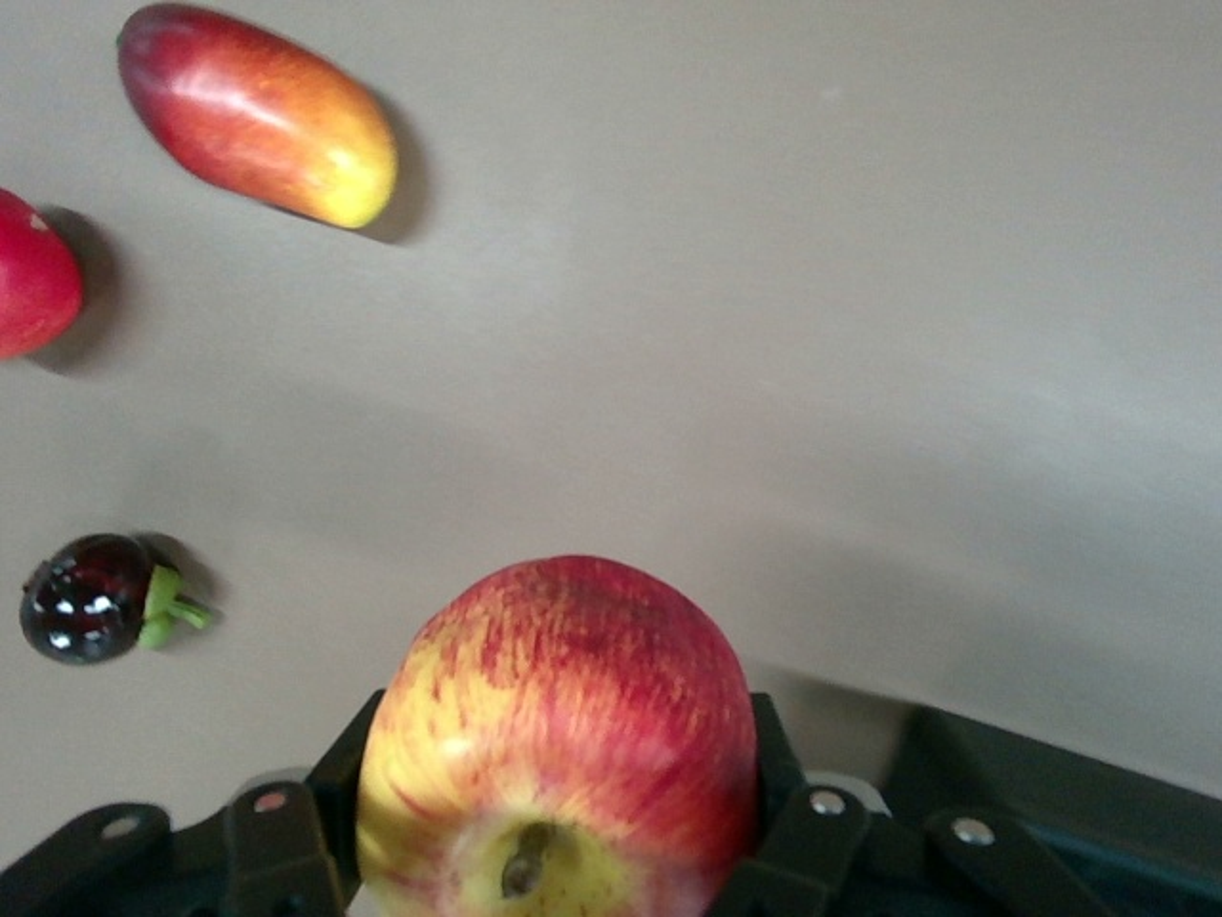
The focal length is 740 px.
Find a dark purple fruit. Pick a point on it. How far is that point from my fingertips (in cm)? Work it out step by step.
Where the fingertips would meet: at (570, 746), depth ≈ 16.4 cm
Dark purple fruit: at (100, 600), depth ≈ 33.4 cm
Forward = object depth - fingertip depth = 33.4 - 16.4 = 17.0 cm
Right of the fingertips ≈ -22.5 cm
Down from the fingertips ≈ -0.1 cm
Straight-line distance = √(forward² + right² + down²) = √(17.0² + (-22.5)² + (-0.1)²) = 28.2 cm
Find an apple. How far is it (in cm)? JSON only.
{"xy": [558, 768], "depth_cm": 10.4}
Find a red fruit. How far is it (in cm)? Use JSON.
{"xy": [41, 276], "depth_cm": 31.9}
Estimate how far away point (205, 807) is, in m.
0.40
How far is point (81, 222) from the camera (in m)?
0.35
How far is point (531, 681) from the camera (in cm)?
10.8
